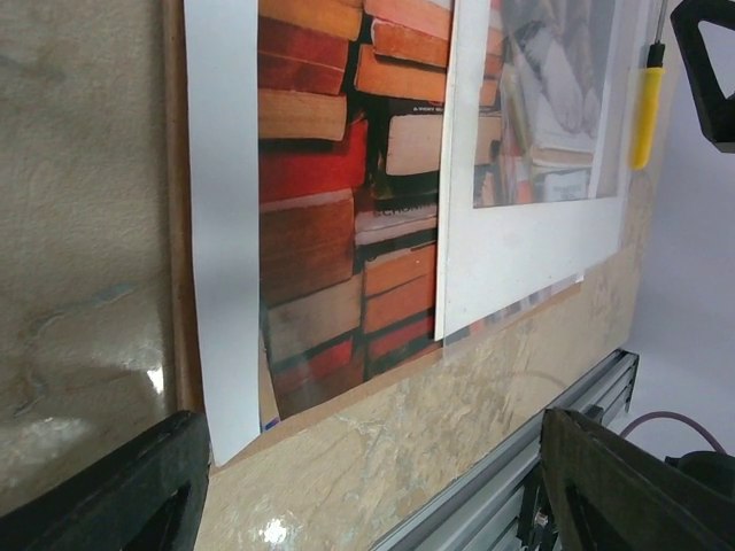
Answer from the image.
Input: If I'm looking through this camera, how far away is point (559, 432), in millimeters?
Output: 85 millimetres
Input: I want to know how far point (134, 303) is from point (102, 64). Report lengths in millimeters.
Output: 44 millimetres
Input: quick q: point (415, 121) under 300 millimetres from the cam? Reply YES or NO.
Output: YES
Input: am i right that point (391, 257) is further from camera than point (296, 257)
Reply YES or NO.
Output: YES
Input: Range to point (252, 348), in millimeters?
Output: 112 millimetres
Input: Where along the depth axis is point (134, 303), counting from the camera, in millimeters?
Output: 89 millimetres
